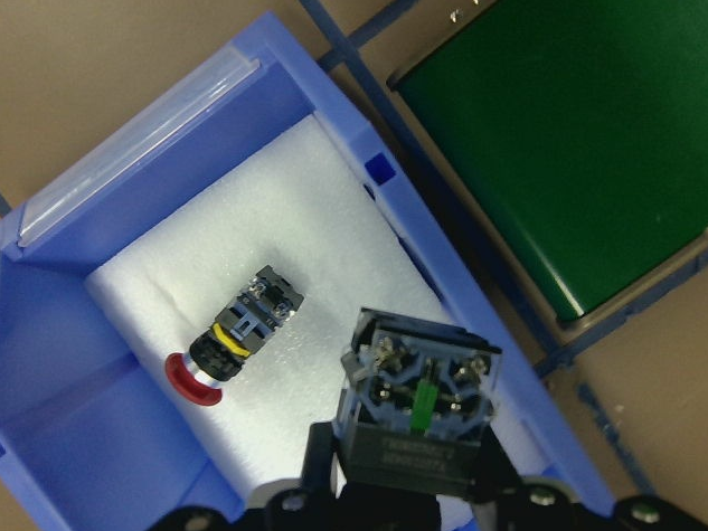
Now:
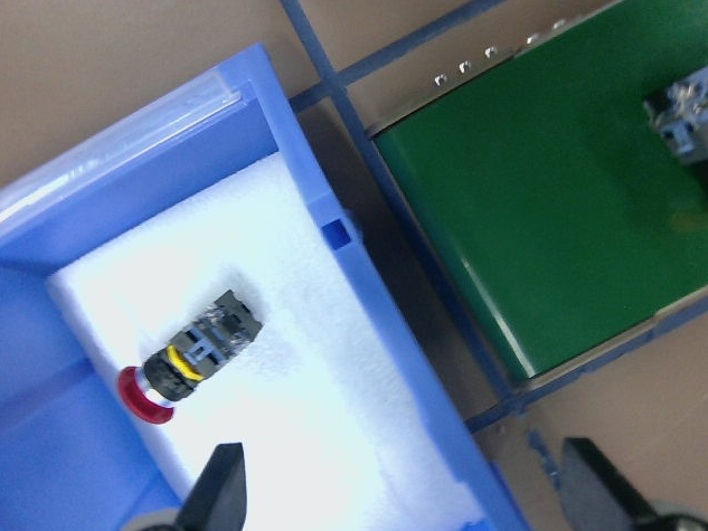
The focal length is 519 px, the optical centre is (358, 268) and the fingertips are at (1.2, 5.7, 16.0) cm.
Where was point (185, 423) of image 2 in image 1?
[232, 405]
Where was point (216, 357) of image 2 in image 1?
[262, 330]
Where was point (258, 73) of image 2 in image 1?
[274, 37]
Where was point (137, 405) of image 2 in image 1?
[186, 388]
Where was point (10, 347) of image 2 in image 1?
[58, 343]
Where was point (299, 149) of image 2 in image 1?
[330, 95]
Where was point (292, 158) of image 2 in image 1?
[324, 106]
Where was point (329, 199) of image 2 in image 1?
[369, 133]
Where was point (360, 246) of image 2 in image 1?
[406, 179]
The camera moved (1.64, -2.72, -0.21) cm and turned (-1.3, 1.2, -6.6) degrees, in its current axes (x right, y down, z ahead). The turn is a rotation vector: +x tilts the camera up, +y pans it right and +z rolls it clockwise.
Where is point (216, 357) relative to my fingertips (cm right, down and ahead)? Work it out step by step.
Same point in image 1: (262, 330)
Lens distortion: small
Corrected for the turn = (262, 330) rotated by (1.3, -1.2, 6.6) degrees = (245, 306)
Parallax in y = 306 − 357 = -51 px
Pixels from centre = 306 − 268 = 38 px
Depth = (focal length × move down − pixels from centre × move ahead) / parallax = (519 × (-2.72) − 38 × (-0.21)) / (-51) = (-1411.68 − (-7.98)) / (-51) = -1403.7 / (-51) = 27.5 cm
Right of the camera = (x − centre x) × depth / focal length = (216 − 358) × 27.5 / 519 = -7.5 cm
Down from the camera = (y − centre y) × depth / focal length = (357 − 268) × 27.5 / 519 = 4.7 cm
Offset = (right, down, depth) − fingertips = (-7.5, 4.7, 27.5) − (1.2, 5.7, 16.0) = (-8.7, -1.0, 11.5) cm
Is that point where the fingertips would close? no
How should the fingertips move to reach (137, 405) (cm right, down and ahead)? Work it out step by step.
Same point in image 1: (186, 388)
Lens distortion: small
Corrected for the turn = (186, 388) rotated by (1.3, -1.2, 6.6) degrees = (163, 355)
Parallax in y = 355 − 405 = -50 px
Pixels from centre = 355 − 268 = 87 px
Depth = (focal length × move down − pixels from centre × move ahead) / parallax = (519 × (-2.72) − 87 × (-0.21)) / (-50) = (-1411.68 − (-18.27)) / (-50) = -1393.41 / (-50) = 27.9 cm
Right of the camera = (x − centre x) × depth / focal length = (137 − 358) × 27.9 / 519 = -11.9 cm
Down from the camera = (y − centre y) × depth / focal length = (405 − 268) × 27.9 / 519 = 7.4 cm
Offset = (right, down, depth) − fingertips = (-11.9, 7.4, 27.9) − (1.2, 5.7, 16.0) = (-13.1, 1.7, 11.9) cm
Is that point where the fingertips would close? no
